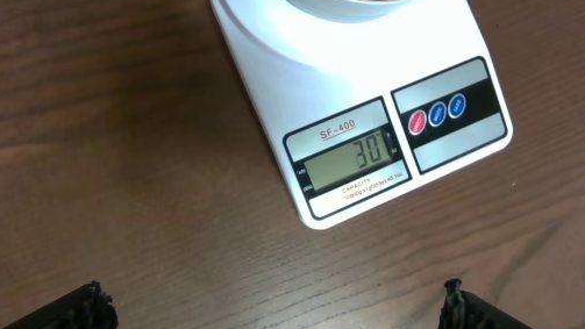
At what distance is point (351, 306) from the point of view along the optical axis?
239 millimetres

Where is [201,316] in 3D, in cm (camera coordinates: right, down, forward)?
(-5.6, 9.3, 22.5)

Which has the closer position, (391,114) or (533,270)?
(391,114)

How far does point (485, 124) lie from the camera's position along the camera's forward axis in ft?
0.808

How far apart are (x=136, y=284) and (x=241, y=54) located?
0.495 ft

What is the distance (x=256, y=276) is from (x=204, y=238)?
40mm

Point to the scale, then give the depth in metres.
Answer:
(357, 97), 0.231 metres

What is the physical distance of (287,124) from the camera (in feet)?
0.731

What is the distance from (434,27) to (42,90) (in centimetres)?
24.5

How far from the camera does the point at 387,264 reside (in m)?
0.245

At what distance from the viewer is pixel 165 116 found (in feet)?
0.770

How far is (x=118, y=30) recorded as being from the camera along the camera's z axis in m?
0.236

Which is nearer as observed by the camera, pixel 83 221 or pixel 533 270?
pixel 83 221

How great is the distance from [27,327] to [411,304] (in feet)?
0.739

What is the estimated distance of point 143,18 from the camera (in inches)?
9.42

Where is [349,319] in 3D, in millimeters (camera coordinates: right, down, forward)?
(36, 99, 238)

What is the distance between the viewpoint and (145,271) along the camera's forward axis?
224 millimetres
